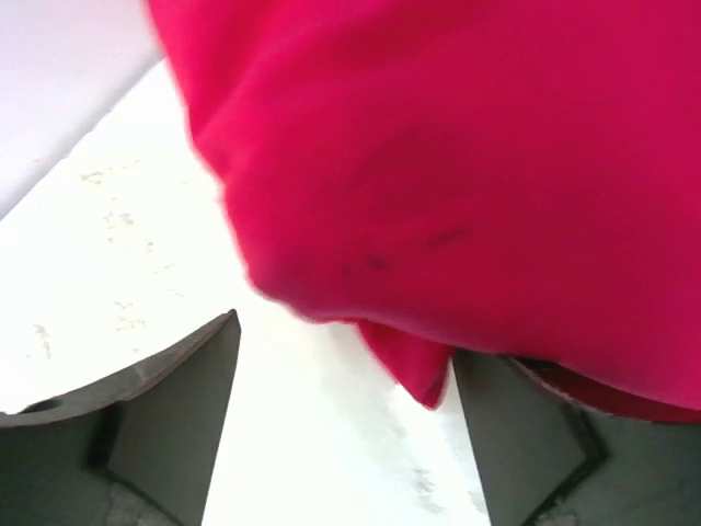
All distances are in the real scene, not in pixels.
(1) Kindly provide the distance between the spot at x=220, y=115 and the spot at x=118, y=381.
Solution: 80mm
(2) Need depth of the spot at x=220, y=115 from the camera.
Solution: 128mm
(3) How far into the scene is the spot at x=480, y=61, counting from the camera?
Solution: 105mm
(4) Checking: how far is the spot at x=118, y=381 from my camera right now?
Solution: 88mm
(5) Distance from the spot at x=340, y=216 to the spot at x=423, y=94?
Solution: 37mm
